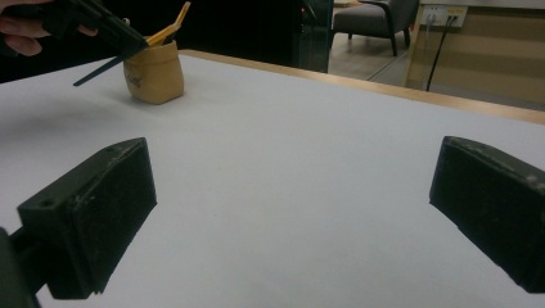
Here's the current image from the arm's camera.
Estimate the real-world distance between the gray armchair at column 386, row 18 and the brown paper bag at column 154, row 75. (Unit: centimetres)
321.4 cm

